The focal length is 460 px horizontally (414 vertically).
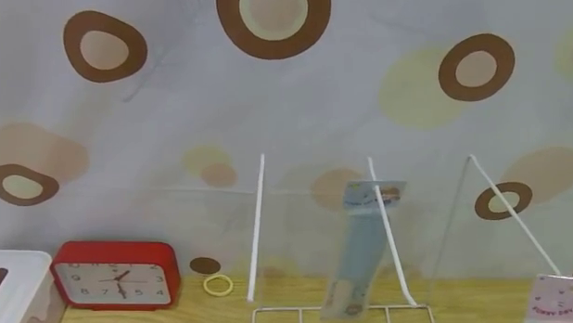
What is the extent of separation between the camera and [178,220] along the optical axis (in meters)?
0.613

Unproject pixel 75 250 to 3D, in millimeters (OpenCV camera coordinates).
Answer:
(-274, 131, 616)

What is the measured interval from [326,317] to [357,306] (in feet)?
0.160

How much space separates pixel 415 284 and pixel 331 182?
223 mm

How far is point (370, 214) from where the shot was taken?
1.495 feet

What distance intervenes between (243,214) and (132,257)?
6.18 inches

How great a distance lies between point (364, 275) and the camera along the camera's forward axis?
0.516 meters

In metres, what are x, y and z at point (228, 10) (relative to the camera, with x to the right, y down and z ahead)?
(-0.049, -0.144, 0.443)

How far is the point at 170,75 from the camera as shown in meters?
0.486

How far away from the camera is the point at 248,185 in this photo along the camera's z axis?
571 mm

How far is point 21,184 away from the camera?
0.565 meters

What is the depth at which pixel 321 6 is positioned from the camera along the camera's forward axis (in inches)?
17.15

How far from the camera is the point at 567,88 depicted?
1.572 feet

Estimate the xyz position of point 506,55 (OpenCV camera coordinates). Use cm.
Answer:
(21.6, -11.4, 45.7)

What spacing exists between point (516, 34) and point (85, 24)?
39.3 centimetres

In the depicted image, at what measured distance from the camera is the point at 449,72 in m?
0.468
